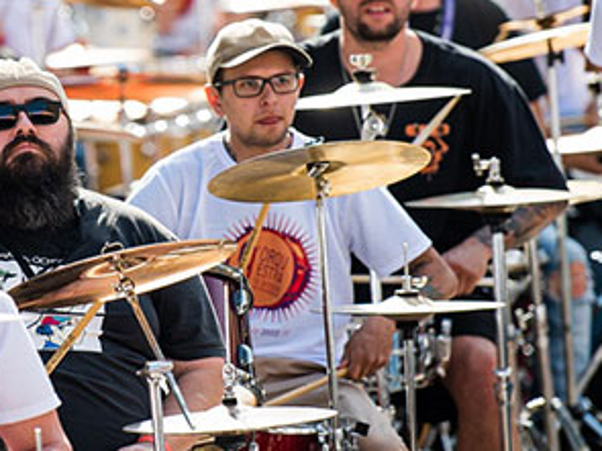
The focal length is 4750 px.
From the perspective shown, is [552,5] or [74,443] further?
[552,5]

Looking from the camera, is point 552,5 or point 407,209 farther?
point 552,5

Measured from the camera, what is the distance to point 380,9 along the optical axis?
16.6m

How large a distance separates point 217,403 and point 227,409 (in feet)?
5.15

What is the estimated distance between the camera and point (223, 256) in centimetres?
1225

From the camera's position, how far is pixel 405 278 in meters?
14.1

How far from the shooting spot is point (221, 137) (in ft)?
50.9

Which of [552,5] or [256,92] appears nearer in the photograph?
[256,92]

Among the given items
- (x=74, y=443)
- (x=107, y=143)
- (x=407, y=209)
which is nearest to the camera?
(x=74, y=443)

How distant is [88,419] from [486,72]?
327 cm

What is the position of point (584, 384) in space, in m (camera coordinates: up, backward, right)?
(-0.64, -19.09, 1.13)

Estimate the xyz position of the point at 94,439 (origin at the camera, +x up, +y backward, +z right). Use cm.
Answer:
(-62, -1384, -60)

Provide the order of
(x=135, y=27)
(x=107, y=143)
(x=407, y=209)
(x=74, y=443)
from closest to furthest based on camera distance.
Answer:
(x=74, y=443) → (x=407, y=209) → (x=107, y=143) → (x=135, y=27)

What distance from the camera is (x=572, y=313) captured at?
1902cm

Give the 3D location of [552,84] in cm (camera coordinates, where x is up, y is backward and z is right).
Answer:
(53, -1791, 94)

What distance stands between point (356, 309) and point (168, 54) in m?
12.1

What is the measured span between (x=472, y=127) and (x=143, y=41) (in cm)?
899

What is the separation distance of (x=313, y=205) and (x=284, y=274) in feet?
0.83

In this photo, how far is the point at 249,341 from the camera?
13836 mm

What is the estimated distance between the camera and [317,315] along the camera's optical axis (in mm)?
15378

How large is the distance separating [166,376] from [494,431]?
4.48 m

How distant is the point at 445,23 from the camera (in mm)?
19189

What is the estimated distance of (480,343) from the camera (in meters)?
16.5
